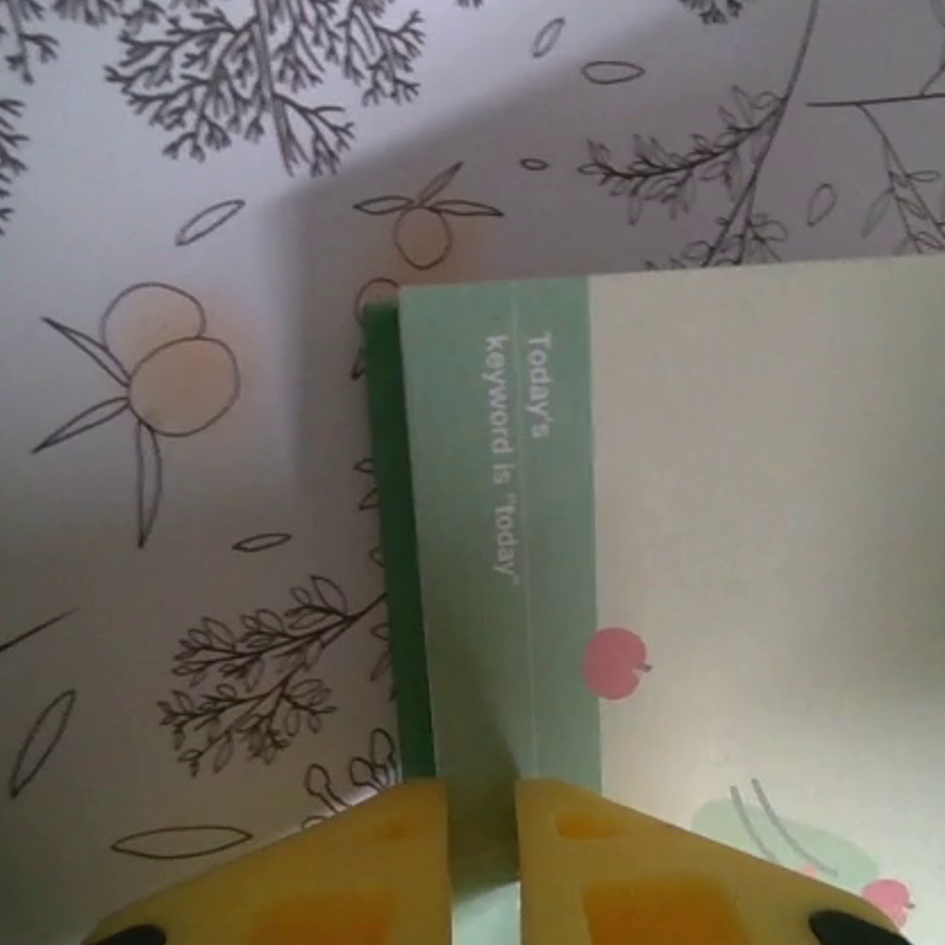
Q1. How much up or down, in gripper terms, separates the jaws' aim from the notepad at pixel [825, 544]?
A1. up by 1.5cm

Q2. Is the notepad at pixel [825, 544] positioned to the left or right of the gripper in this frame?
Options: left | right
A2. right

Q3. Robot self-check: advance 8.3cm in gripper direction; still short of the notepad at pixel [825, 544]?
Options: No | Yes
A3. No

